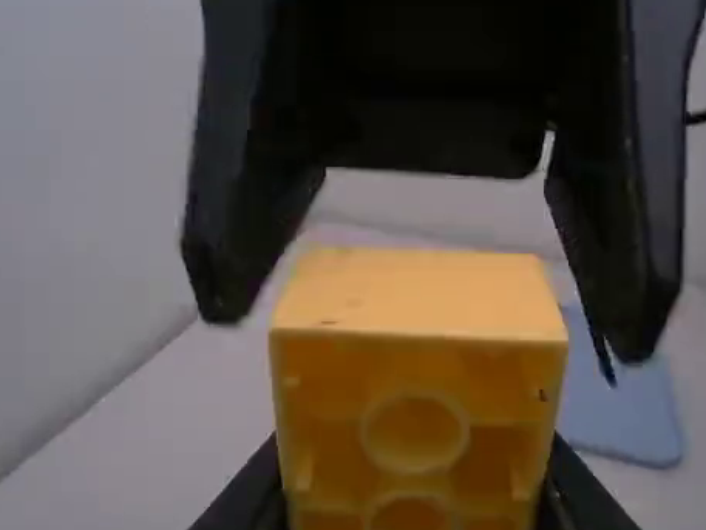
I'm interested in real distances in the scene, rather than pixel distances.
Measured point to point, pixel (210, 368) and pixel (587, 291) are 0.607 metres apart.
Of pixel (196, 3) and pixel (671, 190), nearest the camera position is pixel (671, 190).
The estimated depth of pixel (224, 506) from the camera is 0.069 metres.
